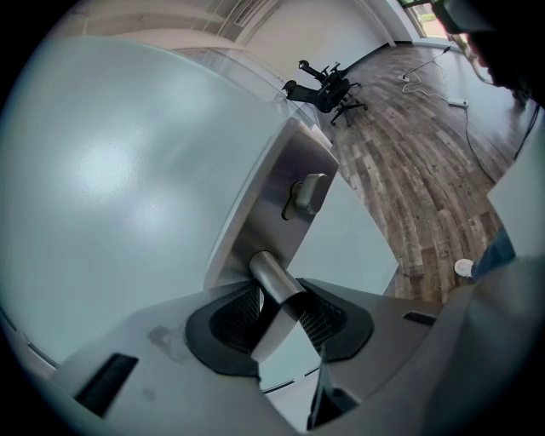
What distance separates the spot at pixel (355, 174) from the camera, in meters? I'd estimate 1.204 meters.
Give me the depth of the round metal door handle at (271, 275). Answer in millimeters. Maybe 88 millimeters.
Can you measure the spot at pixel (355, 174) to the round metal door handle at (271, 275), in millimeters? That's roughly 1498 millimeters.
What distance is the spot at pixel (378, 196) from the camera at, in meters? Depth: 0.929 meters.
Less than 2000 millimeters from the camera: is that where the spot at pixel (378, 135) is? Yes
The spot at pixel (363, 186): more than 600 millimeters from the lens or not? Yes
